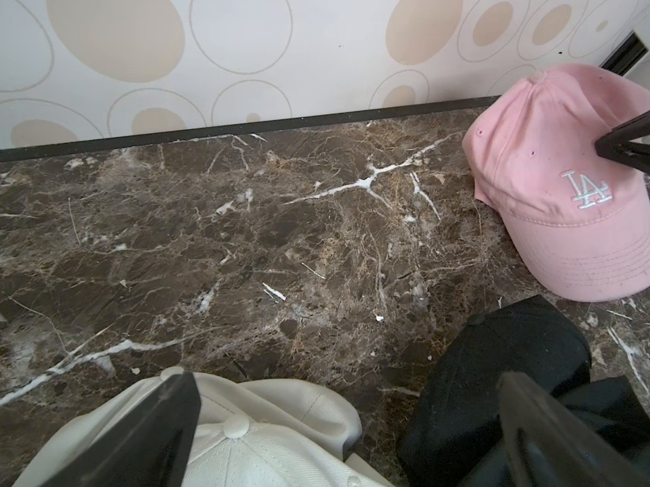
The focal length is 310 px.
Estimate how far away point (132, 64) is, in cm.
32.1
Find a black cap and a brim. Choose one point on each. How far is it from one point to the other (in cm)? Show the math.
Black cap: at (524, 338), depth ≈ 24.4 cm
Brim: at (598, 261), depth ≈ 30.9 cm
Gap across the image ≈ 12.0 cm
Depth gap = 30.9 − 24.4 = 6.5 cm
Distance = √(gap across the image² + depth gap²) = √(12.0² + 6.5²) = 13.6 cm
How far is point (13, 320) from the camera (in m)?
0.247
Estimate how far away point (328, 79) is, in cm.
41.7
